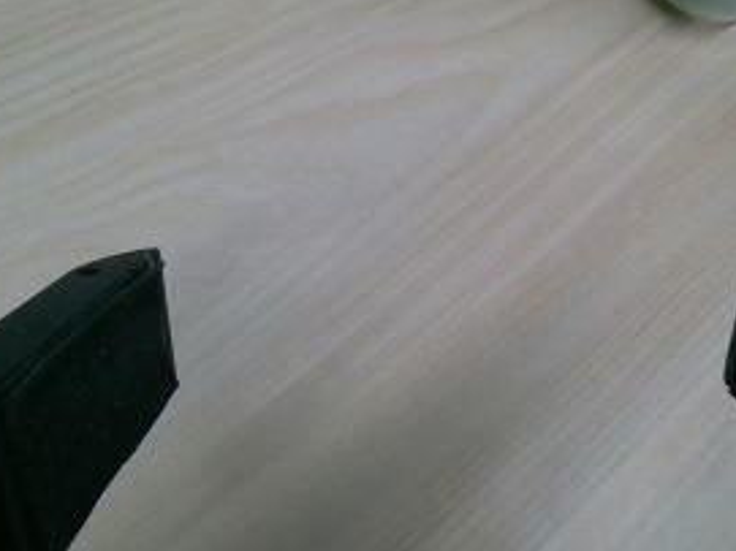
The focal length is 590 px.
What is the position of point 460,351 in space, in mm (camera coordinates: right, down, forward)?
(22, 18, 139)

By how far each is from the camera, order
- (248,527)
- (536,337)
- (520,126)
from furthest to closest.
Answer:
(520,126)
(536,337)
(248,527)

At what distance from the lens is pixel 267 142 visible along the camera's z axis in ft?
0.507

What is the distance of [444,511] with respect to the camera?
125 millimetres

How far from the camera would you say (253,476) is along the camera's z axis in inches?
4.87

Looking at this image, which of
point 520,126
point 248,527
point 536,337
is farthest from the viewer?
point 520,126

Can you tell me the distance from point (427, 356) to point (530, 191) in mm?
56

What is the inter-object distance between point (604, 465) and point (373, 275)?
70 millimetres

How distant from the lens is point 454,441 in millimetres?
131

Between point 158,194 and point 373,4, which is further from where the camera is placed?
point 373,4

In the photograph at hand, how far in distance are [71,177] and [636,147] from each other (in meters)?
0.152

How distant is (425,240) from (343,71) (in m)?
0.056

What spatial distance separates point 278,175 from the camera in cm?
15.1

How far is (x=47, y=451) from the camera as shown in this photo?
0.221ft

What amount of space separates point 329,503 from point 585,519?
0.056 meters

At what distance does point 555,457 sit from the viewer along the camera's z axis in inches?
5.20

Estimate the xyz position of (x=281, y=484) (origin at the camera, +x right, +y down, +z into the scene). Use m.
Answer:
(-0.018, 0.043, 0.124)

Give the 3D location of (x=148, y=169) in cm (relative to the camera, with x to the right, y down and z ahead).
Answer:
(-5.3, -2.6, 14.7)

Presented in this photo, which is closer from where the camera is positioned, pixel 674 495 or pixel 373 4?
pixel 674 495

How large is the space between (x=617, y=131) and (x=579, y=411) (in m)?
0.086

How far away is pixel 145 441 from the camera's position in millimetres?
124

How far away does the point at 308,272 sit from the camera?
14.2 centimetres
